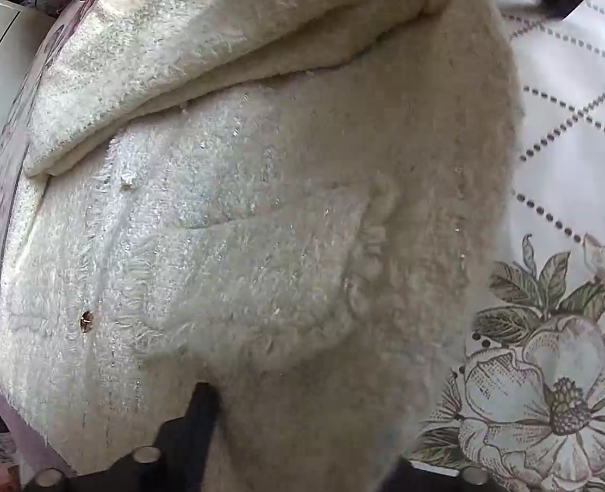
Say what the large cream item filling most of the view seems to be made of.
It seems to be made of a fuzzy, woven textile with shiny threads.
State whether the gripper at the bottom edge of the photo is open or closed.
The gripper is open, with a gap between its dark fingers.
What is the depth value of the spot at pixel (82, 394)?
0.177m
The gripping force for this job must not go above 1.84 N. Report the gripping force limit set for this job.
1.84 N
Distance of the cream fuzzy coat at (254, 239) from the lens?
0.140m
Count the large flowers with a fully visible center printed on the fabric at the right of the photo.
One
